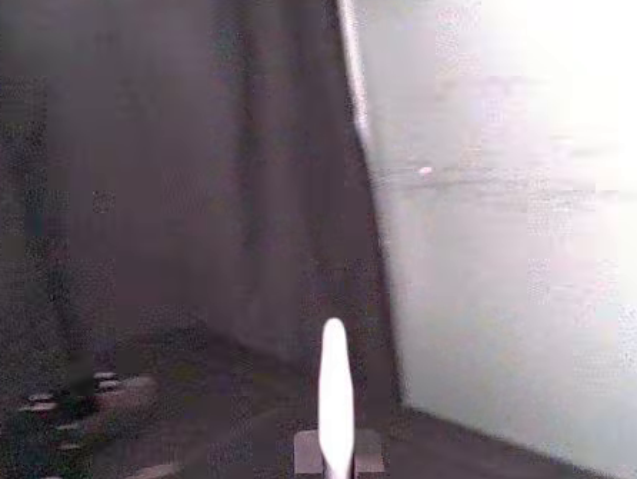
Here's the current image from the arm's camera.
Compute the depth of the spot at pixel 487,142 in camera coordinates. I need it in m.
approximately 0.735 metres

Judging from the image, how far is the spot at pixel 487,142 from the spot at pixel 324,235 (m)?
approximately 0.281 metres

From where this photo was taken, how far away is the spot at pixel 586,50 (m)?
approximately 0.621 metres

